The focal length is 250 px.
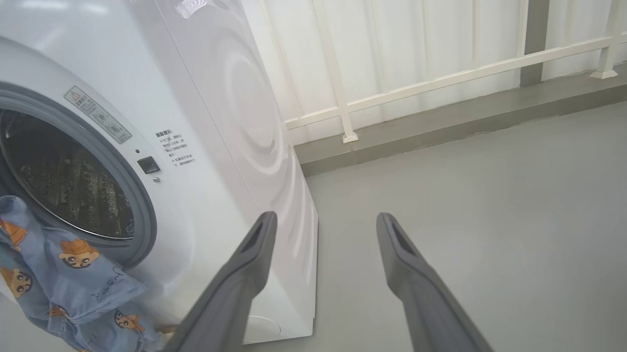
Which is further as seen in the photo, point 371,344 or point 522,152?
point 522,152

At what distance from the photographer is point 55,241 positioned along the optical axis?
343 mm

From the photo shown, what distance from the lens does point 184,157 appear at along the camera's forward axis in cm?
32.0

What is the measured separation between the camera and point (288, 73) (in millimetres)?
1159

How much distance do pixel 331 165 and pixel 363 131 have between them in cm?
27.6

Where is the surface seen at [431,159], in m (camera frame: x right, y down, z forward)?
(0.481, -0.068, 1.027)

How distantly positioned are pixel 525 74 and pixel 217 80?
1.415 m

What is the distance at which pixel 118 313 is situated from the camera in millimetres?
419

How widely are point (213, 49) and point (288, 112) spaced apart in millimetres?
840

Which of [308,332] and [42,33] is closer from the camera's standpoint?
[42,33]

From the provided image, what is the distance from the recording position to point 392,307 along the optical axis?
0.532 metres

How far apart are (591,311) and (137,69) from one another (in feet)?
2.562

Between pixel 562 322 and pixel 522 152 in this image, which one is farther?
pixel 522 152

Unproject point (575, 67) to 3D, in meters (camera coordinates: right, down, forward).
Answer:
(1.210, -0.507, 1.127)

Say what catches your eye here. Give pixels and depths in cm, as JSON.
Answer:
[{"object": "white railing", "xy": [427, 81], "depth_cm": 116.1}]

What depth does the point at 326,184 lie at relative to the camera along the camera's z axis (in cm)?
110.8

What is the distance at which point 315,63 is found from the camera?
1140mm

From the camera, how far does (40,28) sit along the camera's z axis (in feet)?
0.847
